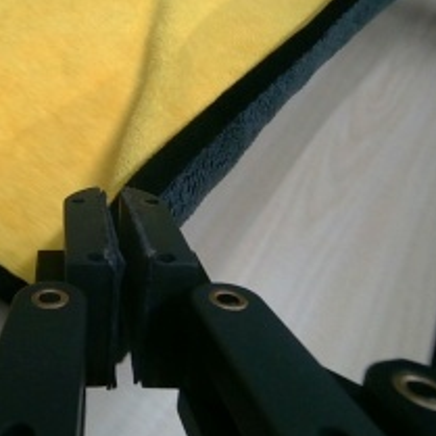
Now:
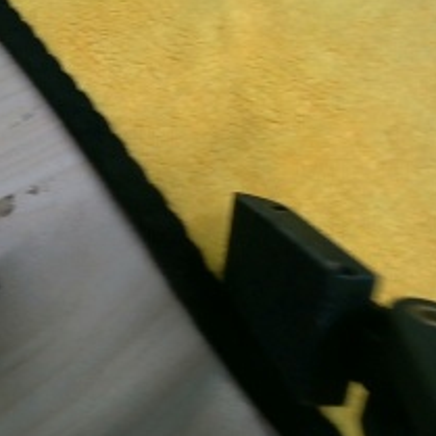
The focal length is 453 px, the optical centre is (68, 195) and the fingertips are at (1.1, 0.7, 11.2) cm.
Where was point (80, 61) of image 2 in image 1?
out of view
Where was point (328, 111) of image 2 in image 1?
out of view
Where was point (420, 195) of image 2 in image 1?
[11, 109]
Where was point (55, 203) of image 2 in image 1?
out of view
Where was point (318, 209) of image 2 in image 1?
out of view
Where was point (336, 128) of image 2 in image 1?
out of view
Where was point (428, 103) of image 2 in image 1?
[23, 60]
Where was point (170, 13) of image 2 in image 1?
out of view
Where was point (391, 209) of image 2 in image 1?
out of view
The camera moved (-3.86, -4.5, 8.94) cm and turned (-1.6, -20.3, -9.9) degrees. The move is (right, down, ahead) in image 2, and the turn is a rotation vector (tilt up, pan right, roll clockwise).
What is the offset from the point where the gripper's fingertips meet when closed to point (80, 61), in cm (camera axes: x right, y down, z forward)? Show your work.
Match in image 1: out of view, so can't triangulate
Depth by eye ≈ 14.5 cm
Right of the camera = (x - centre x) · depth / focal length = (80 - 68) · 14.5 / 453 = 0.4 cm
Down from the camera = (y - centre y) · depth / focal length = (61 - 195) · 14.5 / 453 = -4.3 cm
From the fingertips = (right, down, depth) - fingertips = (0.4, -4.3, 14.5) - (1.1, 0.7, 11.2) = (-0.7, -5.0, 3.3) cm
Would closing now pinch that exact spot? no
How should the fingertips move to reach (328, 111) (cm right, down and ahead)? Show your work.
Match in image 1: out of view, so can't triangulate
Depth by eye ≈ 13.6 cm
Right of the camera = (x - centre x) · depth / focal length = (328 - 68) · 13.6 / 453 = 7.8 cm
Down from the camera = (y - centre y) · depth / focal length = (111 - 195) · 13.6 / 453 = -2.5 cm
From the fingertips = (right, down, depth) - fingertips = (7.8, -2.5, 13.6) - (1.1, 0.7, 11.2) = (6.7, -3.2, 2.4) cm
Would closing now pinch that exact spot? no
